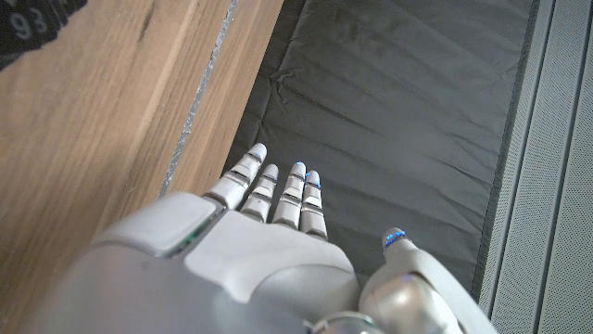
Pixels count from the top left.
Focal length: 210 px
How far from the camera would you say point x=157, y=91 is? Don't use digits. twenty centimetres
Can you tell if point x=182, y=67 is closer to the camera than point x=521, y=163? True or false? true
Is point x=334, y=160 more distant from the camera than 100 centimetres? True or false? false
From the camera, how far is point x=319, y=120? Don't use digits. fifty-nine centimetres
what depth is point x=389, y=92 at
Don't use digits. sixty-four centimetres
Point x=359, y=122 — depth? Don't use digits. sixty-one centimetres
